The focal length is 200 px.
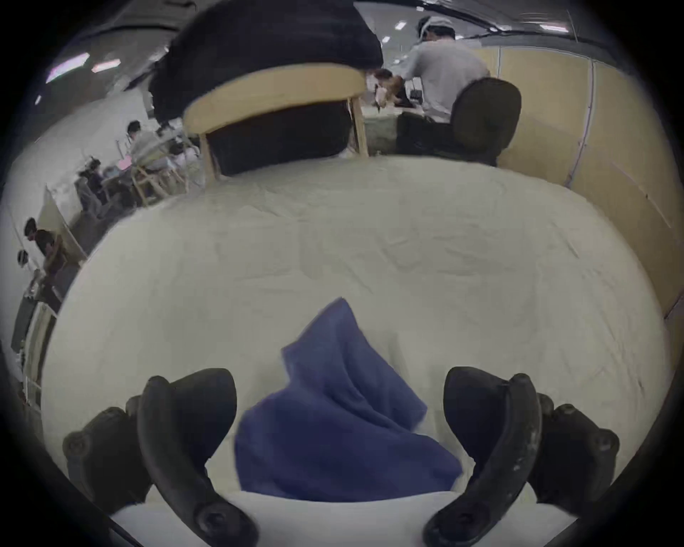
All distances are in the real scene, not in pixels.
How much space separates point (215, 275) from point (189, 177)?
1446mm

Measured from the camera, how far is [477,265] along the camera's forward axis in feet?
0.58

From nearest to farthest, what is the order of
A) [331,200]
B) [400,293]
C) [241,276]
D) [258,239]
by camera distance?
[400,293] → [241,276] → [258,239] → [331,200]

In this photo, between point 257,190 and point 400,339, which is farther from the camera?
point 257,190

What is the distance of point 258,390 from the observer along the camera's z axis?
0.12 m

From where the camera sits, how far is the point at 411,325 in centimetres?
14.3

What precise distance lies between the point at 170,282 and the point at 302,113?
0.46 metres

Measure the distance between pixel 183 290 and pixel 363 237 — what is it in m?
0.21

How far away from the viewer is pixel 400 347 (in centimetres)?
13.2

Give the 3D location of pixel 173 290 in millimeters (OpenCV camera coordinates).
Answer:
(-195, 19, 181)

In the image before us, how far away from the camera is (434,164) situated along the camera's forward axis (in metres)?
0.38

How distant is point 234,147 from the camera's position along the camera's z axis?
40.7 centimetres

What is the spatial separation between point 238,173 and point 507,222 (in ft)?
2.03

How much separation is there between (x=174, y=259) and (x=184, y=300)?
0.315 feet

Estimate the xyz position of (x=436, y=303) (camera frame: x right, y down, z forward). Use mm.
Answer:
(77, 24, 154)

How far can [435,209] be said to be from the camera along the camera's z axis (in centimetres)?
25.0

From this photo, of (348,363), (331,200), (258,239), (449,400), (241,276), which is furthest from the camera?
(331,200)

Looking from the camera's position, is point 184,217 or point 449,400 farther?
point 184,217

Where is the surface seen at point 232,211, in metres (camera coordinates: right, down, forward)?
(-0.180, -0.103, 0.290)

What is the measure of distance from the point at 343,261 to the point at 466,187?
28.9 centimetres

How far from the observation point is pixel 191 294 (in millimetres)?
176

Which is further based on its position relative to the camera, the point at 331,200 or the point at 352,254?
the point at 331,200

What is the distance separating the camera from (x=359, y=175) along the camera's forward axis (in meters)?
0.34
